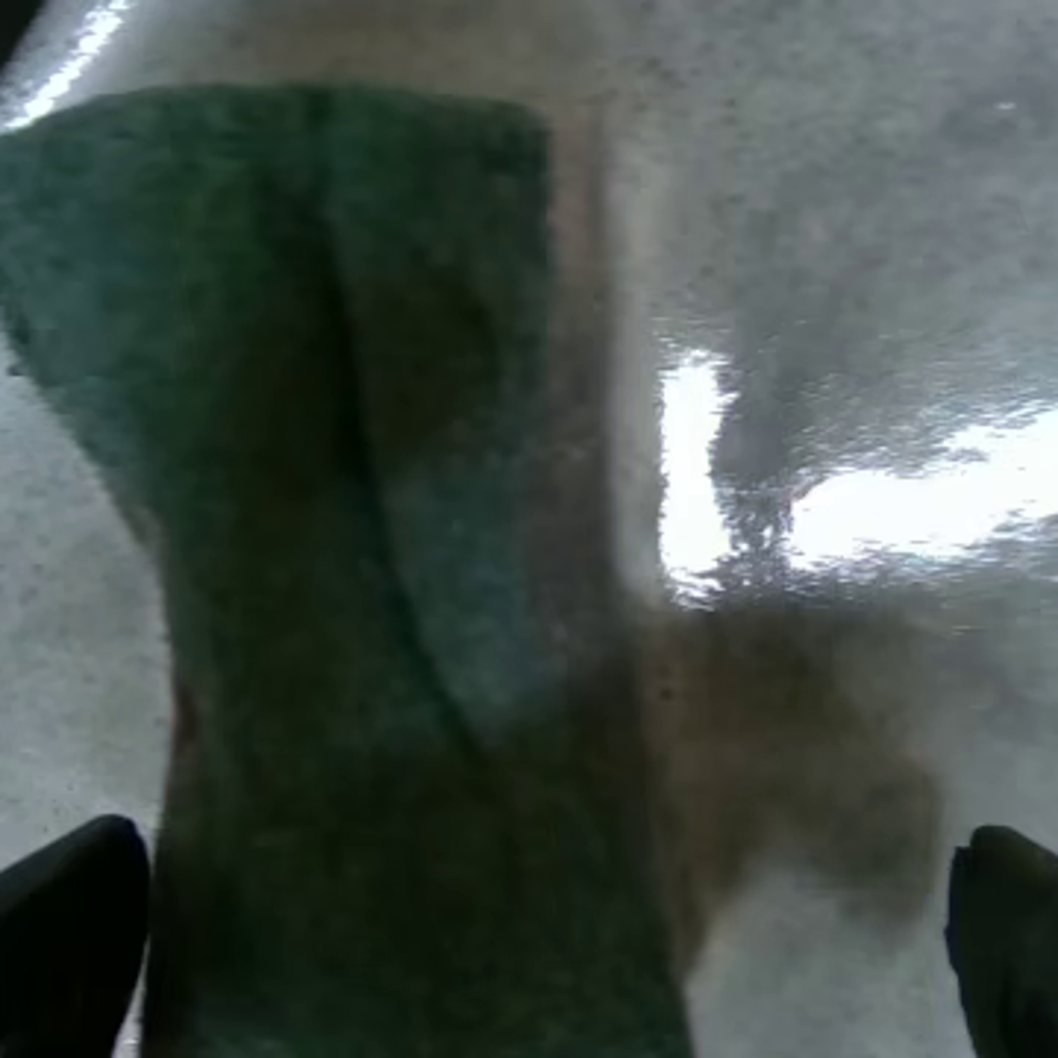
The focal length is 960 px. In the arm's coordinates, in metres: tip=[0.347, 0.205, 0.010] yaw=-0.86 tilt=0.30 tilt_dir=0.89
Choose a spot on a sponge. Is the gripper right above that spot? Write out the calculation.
Sponge: at (263, 248)
Going straight down, the gripper lands at: (539, 869)
Gap right in the picture ≈ -0.024 m
Gap up in the picture ≈ 0.059 m
Picture right, in the arm's axes = (cos(yaw), sin(yaw)) = (cos(-0.86), sin(-0.86)) = (0.652, -0.758)
Picture up, in the arm's axes = (-sin(yaw), cos(yaw)) = (0.758, 0.652)
Move = gap right × picture right + gap up × picture up = -0.024 × (0.652, -0.758) + 0.059 × (0.758, 0.652) = (0.029, 0.057) m
Goal = tip + move = (0.347, 0.205) + (0.029, 0.057) = (0.376, 0.262) m
Distance to move = √(0.029² + 0.057²) = 0.064 m
Lined up (within 0.02 m)? 0.064 ≥ 0.02, so no
